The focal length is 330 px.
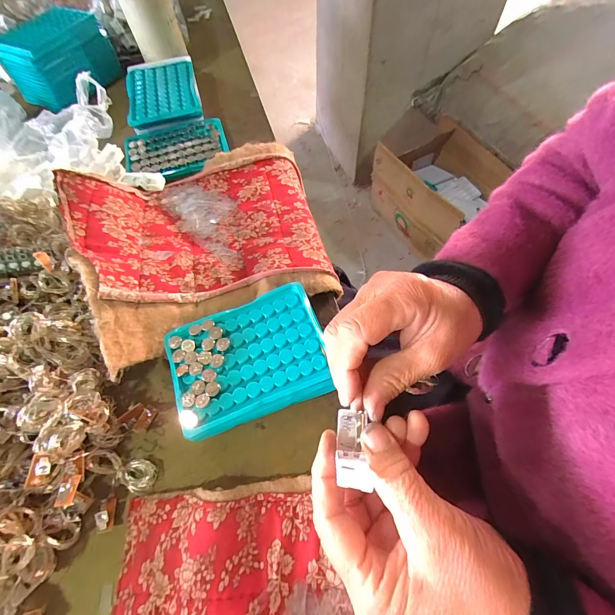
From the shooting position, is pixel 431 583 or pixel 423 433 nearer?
pixel 431 583

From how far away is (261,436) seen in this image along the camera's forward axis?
0.902 feet

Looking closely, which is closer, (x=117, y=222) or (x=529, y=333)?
(x=529, y=333)

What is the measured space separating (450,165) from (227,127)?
939 millimetres

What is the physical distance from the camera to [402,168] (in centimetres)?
102.6

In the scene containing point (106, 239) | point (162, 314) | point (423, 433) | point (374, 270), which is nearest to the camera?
point (423, 433)

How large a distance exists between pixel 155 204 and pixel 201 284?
0.139 meters

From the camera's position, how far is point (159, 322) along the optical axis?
29.8cm

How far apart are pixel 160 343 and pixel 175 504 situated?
0.430ft

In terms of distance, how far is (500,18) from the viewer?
944mm

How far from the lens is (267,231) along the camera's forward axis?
0.361 metres

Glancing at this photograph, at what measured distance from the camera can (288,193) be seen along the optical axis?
390 millimetres

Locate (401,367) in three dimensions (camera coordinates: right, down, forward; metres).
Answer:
(0.061, 0.039, 0.214)

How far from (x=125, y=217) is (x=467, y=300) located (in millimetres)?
345

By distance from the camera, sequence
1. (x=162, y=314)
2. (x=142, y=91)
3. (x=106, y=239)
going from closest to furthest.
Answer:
(x=162, y=314) → (x=106, y=239) → (x=142, y=91)

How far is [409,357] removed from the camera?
0.216 m

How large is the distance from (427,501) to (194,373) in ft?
0.623

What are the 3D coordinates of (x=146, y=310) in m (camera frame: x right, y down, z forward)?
(-0.145, 0.003, 0.296)

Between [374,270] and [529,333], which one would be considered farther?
[374,270]

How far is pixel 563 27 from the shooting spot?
816 millimetres

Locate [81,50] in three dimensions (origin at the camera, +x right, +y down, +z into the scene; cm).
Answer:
(-34.8, -39.5, 50.5)

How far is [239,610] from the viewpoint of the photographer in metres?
0.210

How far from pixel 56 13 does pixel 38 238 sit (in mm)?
442
